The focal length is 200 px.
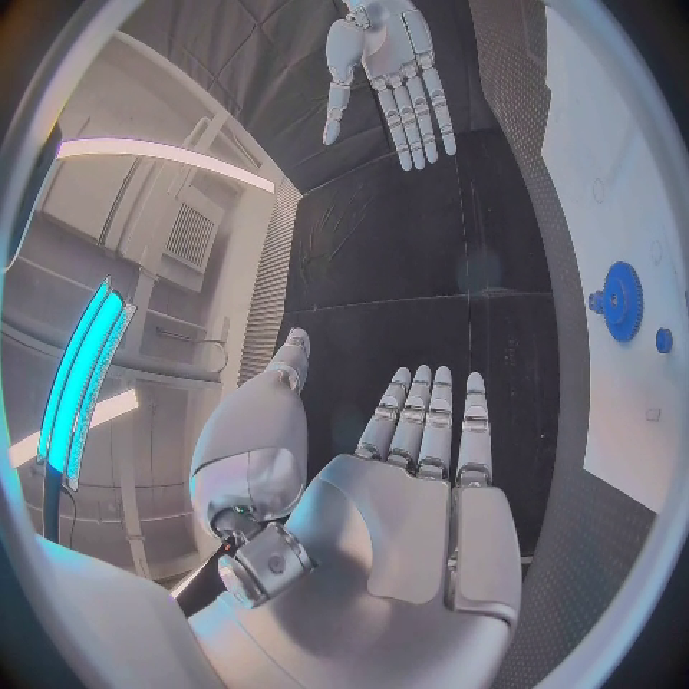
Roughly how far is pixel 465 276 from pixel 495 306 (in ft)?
0.516

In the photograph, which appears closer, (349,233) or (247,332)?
(349,233)

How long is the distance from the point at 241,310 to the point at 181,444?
1220mm

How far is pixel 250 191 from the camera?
5.554ft

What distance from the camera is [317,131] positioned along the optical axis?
0.823 metres

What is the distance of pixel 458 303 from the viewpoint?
0.581 meters

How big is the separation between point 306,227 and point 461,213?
88.1cm

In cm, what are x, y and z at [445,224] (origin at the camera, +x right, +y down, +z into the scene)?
(40.9, -40.5, 69.0)

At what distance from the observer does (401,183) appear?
833 millimetres

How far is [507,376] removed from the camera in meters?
0.459

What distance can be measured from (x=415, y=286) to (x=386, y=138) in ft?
2.434

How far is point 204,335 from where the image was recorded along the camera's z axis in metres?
1.613

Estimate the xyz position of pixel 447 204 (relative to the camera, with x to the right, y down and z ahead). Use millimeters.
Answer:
(434, -494, 698)

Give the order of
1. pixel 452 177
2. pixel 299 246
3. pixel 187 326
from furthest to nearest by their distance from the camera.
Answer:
pixel 187 326
pixel 299 246
pixel 452 177

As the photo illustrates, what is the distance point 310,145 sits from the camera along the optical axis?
0.900 m

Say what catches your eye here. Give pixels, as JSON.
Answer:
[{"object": "board", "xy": [609, 214]}, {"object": "gear", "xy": [620, 300]}]

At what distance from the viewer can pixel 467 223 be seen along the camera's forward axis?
2.109 feet

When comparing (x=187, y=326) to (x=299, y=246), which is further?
(x=187, y=326)
